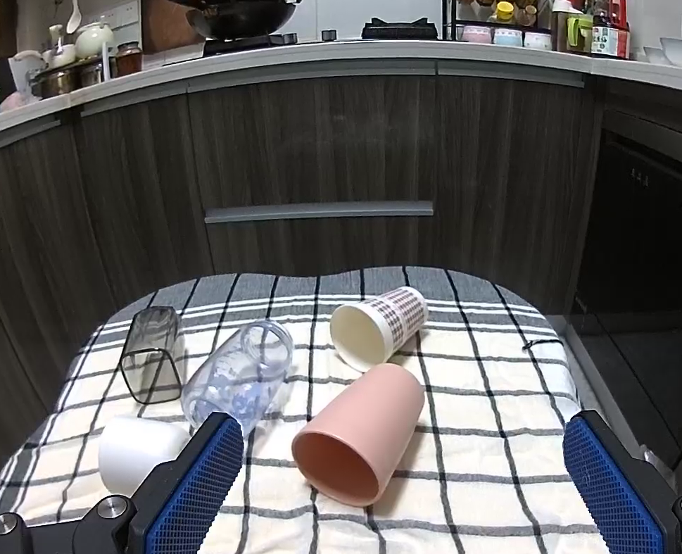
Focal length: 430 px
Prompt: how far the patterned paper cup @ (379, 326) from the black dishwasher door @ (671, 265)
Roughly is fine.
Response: 60 centimetres.

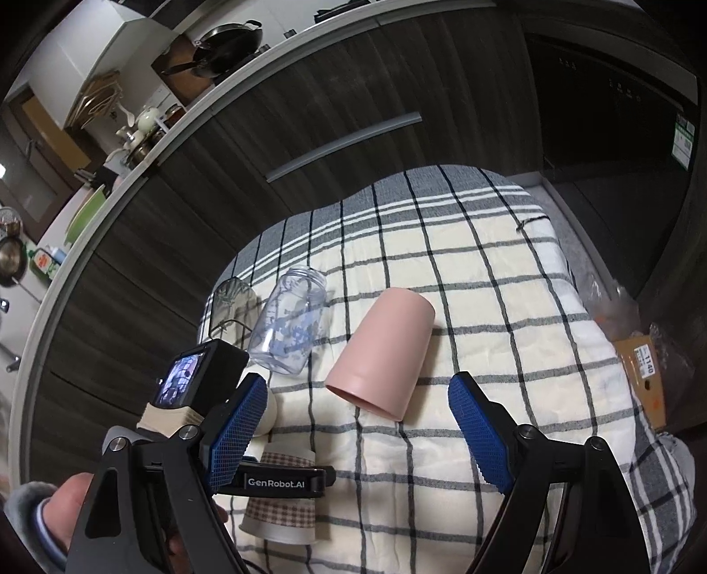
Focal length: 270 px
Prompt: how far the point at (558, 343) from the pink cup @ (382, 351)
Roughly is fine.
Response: 17 centimetres.

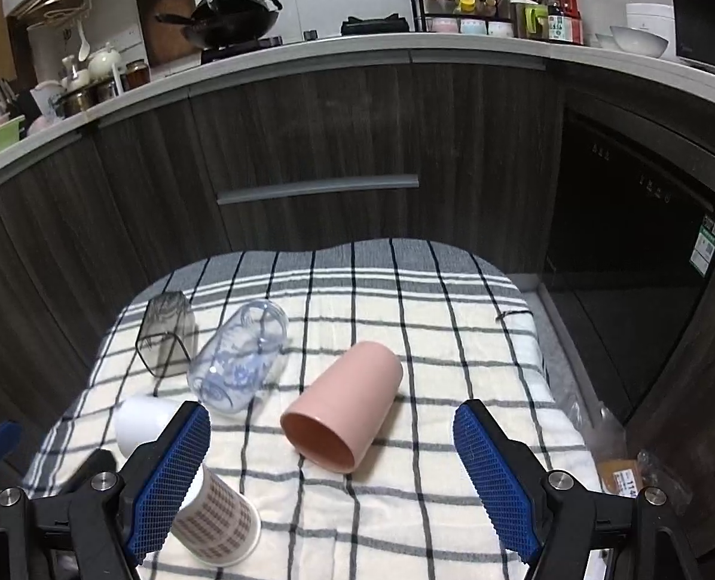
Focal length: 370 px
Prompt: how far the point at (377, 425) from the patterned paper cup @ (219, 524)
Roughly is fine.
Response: 15 centimetres.

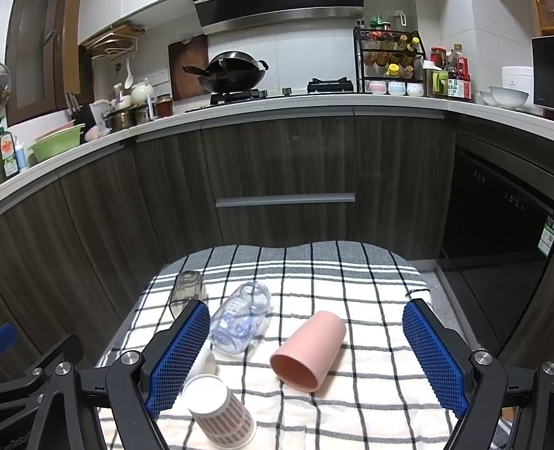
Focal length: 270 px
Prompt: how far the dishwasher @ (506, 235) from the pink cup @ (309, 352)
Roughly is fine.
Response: 65 centimetres.

